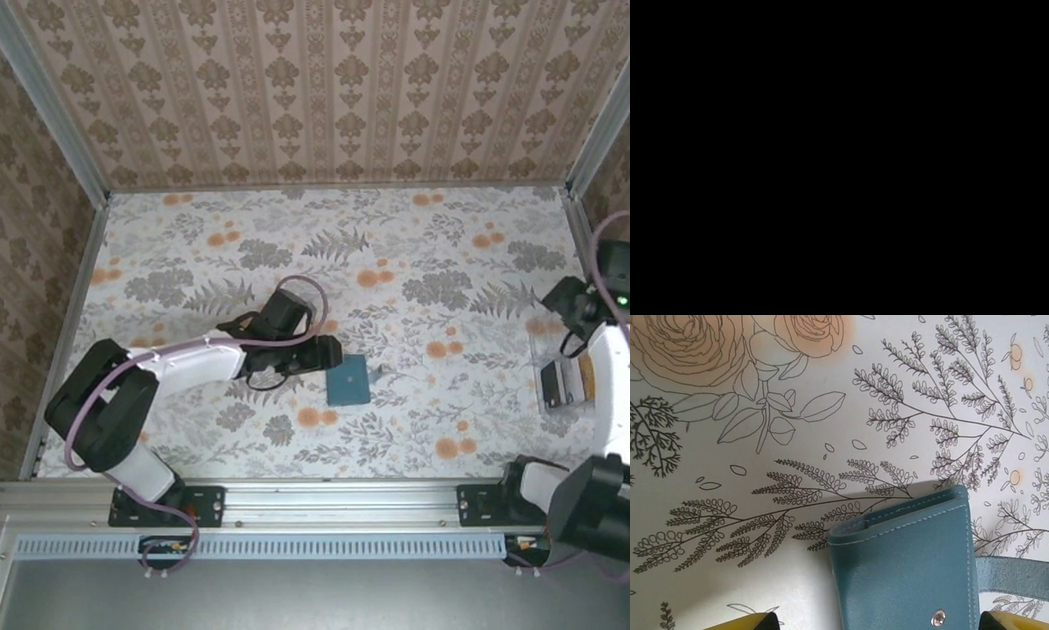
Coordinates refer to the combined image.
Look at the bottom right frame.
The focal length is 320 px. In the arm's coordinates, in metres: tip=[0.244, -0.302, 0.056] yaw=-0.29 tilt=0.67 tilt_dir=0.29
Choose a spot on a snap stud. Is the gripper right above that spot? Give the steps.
Snap stud: pixel (939, 618)
Where the gripper would land: (839, 599)
Offset right in the picture ≈ 0.051 m
Offset up in the picture ≈ -0.021 m
Picture right, in the arm's axes = (cos(yaw), sin(yaw)) = (cos(-0.29), sin(-0.29)) = (0.958, -0.286)
Picture up, in the arm's axes = (-sin(yaw), cos(yaw)) = (0.286, 0.958)
Move = offset right × picture right + offset up × picture up = 0.051 × (0.958, -0.286) + (-0.021) × (0.286, 0.958) = (0.043, -0.035) m
Goal = tip + move = (0.244, -0.302) + (0.043, -0.035) = (0.287, -0.337) m
Distance to move = √(0.043² + (-0.035)²) = 0.055 m
Lined up (within 0.02 m)? 0.055 ≥ 0.02, so no
